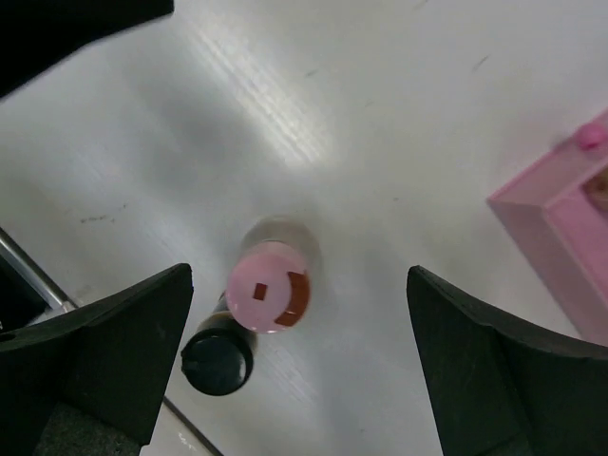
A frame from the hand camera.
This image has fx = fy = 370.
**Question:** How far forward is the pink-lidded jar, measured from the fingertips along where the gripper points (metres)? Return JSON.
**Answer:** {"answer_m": 0.026}

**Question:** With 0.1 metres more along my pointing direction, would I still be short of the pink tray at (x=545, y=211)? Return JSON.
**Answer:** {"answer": false}

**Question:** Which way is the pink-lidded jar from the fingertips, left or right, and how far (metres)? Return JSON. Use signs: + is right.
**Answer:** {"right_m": -0.018}

